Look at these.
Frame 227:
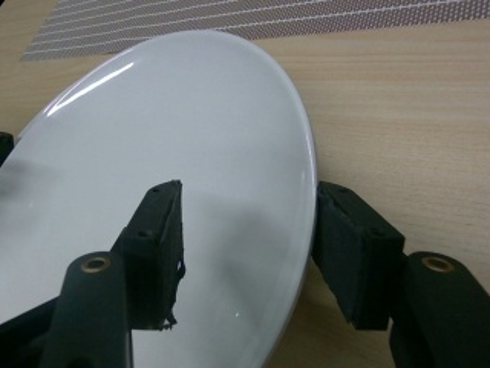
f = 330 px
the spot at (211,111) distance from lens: 0.16 metres
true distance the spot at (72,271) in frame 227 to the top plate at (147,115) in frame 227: 0.13 metres
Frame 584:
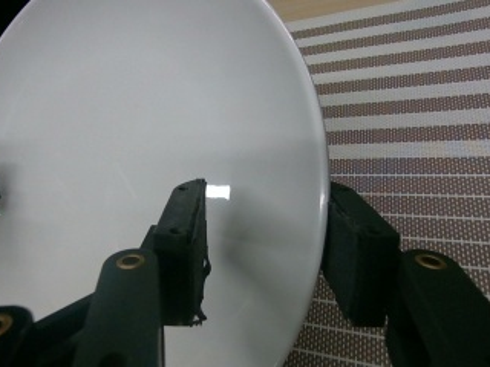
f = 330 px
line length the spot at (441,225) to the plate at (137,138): 0.16 metres
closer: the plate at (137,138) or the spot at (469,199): the plate at (137,138)
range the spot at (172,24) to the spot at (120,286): 0.10 metres
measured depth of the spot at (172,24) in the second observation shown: 0.12 metres
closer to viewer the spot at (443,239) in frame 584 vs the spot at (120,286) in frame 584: the spot at (120,286) in frame 584
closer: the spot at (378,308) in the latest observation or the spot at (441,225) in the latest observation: the spot at (378,308) in the latest observation
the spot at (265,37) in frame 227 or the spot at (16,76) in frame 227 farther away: the spot at (16,76) in frame 227
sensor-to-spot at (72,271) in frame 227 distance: 0.06 metres
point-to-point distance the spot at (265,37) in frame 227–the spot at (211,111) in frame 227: 0.07 metres
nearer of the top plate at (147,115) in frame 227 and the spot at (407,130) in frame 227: the spot at (407,130) in frame 227
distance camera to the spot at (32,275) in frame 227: 0.17 metres
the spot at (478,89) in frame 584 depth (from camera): 0.21 metres
